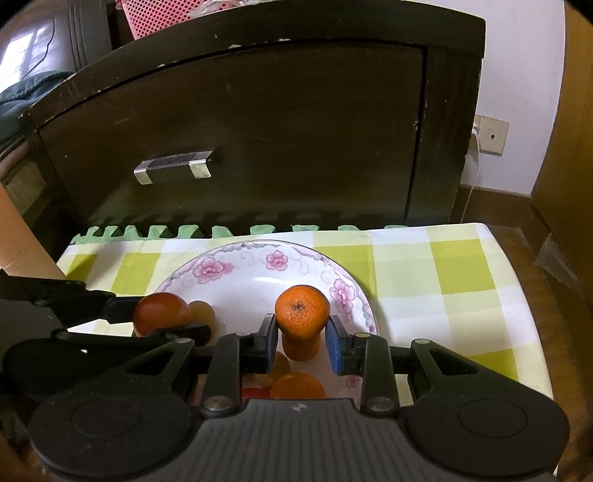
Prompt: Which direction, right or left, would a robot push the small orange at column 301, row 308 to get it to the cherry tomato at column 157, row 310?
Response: left

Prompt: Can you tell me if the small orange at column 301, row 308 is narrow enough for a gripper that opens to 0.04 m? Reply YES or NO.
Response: YES

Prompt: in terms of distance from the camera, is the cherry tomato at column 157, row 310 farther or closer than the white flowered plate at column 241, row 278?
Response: closer

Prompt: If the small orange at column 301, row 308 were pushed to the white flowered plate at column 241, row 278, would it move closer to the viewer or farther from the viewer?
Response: farther

